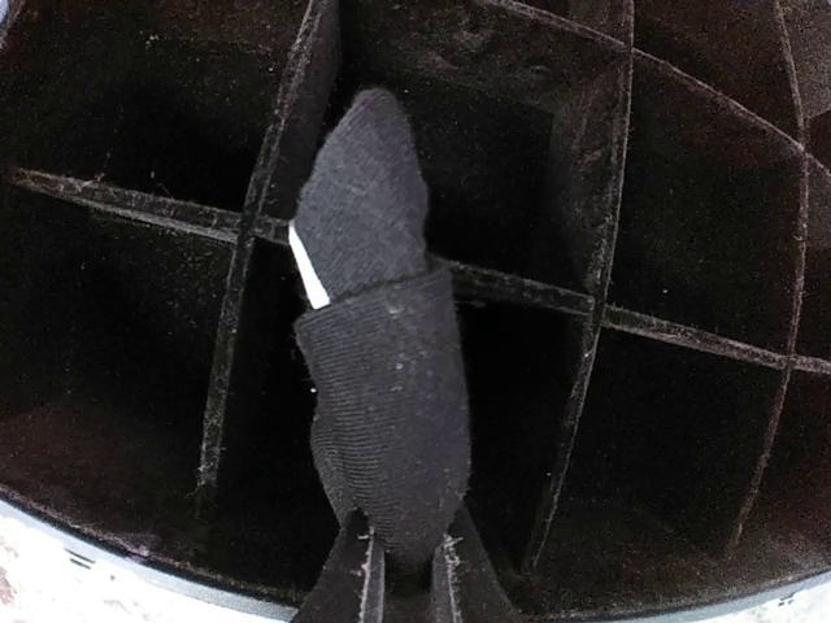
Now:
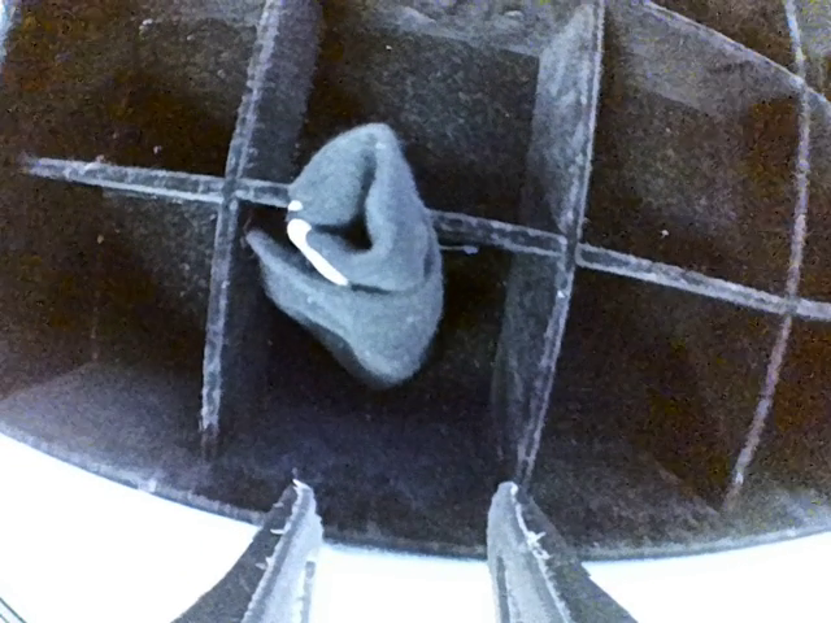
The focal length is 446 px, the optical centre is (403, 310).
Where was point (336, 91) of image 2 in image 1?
hidden
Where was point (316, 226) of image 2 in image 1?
moved
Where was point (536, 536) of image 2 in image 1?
on the gripper
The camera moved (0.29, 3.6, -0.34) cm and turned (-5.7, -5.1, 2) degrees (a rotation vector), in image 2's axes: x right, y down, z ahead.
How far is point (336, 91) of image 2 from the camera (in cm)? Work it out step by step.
Same point in image 1: hidden, so can't triangulate
Depth ≈ 14.8 cm
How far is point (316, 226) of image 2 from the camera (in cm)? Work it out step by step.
Same point in image 1: it moved, so can't triangulate
Depth ≈ 8.1 cm
